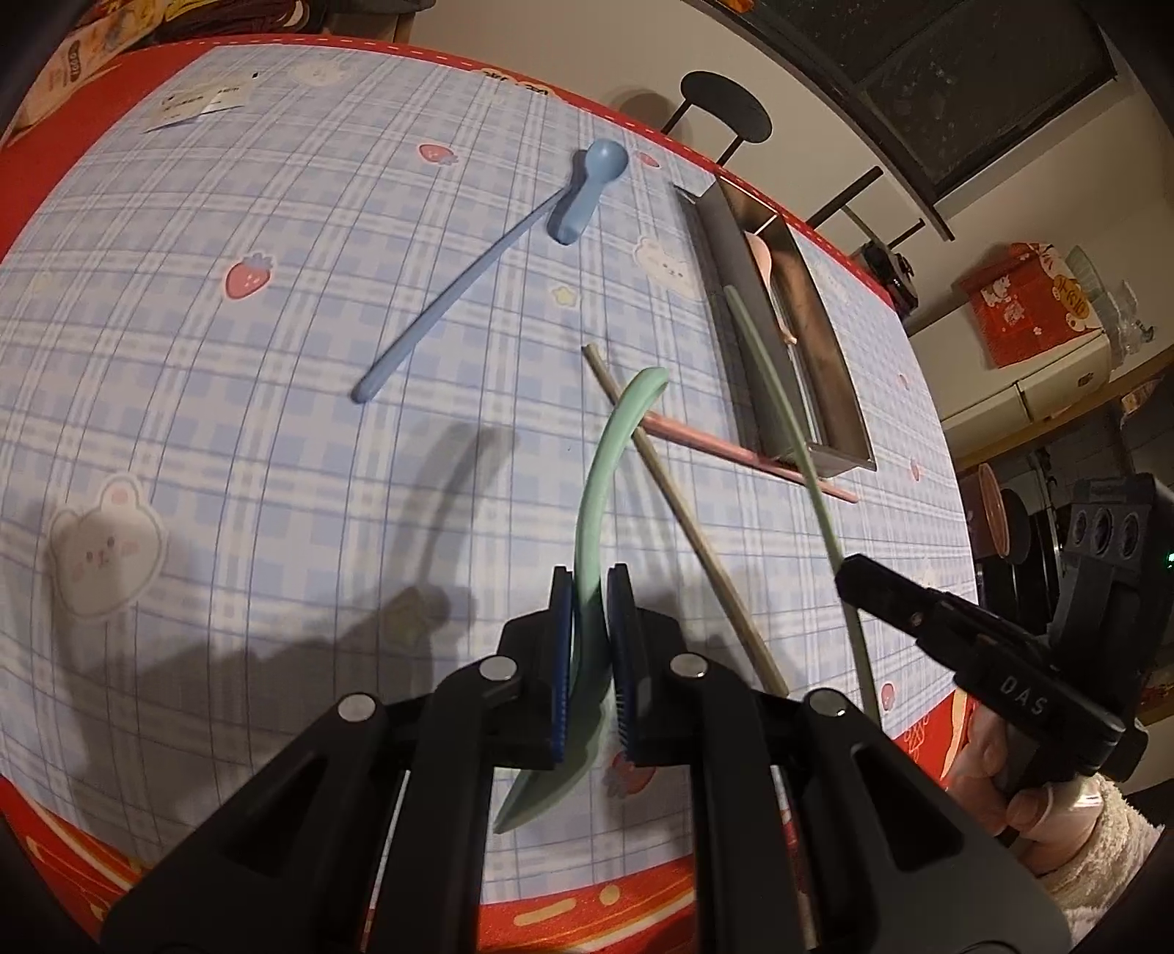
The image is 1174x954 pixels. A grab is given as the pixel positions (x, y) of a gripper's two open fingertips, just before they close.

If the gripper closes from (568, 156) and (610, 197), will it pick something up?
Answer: Yes

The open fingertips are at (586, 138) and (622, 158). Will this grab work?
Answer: No

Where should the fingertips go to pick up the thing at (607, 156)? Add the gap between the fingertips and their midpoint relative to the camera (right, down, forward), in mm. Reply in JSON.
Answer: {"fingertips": [[564, 178], [608, 201]], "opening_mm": 38, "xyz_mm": [0, -207, 288]}

